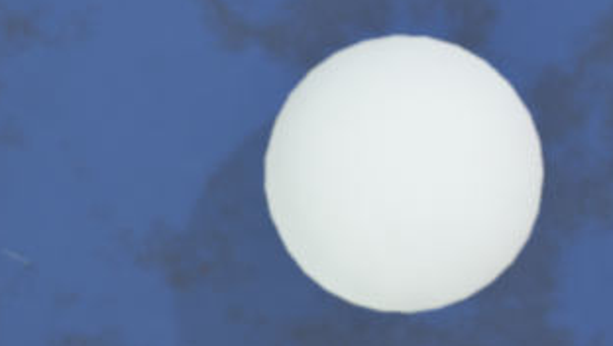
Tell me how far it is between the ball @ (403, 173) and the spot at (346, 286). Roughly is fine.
roughly 3 cm
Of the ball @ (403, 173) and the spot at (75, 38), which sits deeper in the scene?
The spot at (75, 38) is more distant.
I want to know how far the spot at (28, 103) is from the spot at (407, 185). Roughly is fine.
The distance is about 10 cm.
